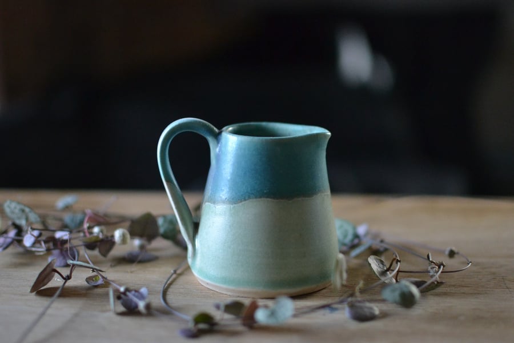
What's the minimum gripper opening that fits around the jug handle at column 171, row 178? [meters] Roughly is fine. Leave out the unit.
0.03

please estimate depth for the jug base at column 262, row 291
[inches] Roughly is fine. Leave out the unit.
17

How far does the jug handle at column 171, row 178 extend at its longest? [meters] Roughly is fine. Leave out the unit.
0.07

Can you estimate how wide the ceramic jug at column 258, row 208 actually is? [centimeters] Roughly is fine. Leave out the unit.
9

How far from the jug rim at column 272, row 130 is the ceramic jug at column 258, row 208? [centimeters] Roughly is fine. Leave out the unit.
6

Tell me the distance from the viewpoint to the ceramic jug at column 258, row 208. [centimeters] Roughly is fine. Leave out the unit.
42

